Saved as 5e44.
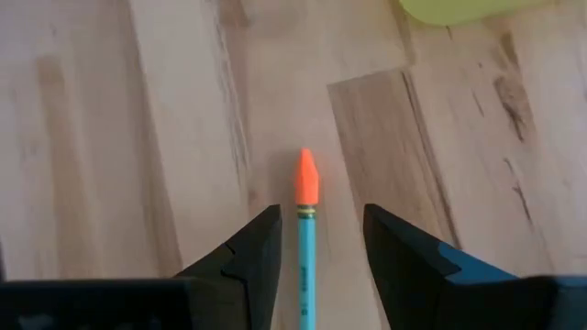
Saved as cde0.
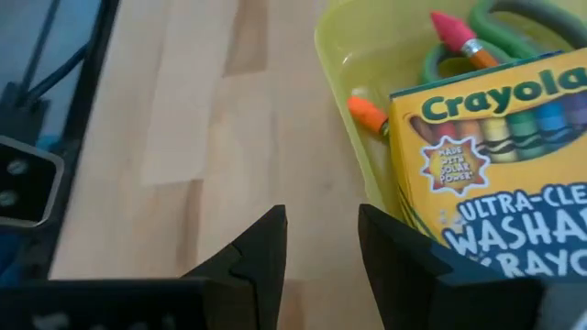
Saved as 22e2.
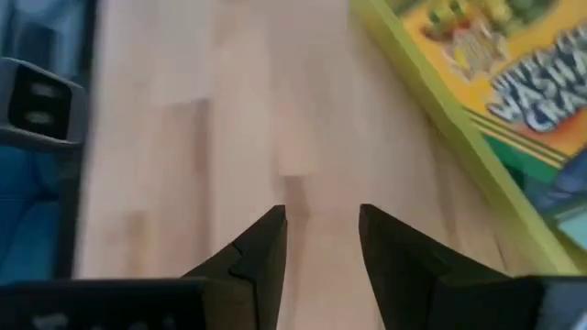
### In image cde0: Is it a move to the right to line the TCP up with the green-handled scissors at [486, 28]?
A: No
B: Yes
B

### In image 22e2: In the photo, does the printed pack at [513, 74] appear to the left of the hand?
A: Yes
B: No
B

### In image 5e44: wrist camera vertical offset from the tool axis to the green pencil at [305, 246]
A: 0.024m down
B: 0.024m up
A

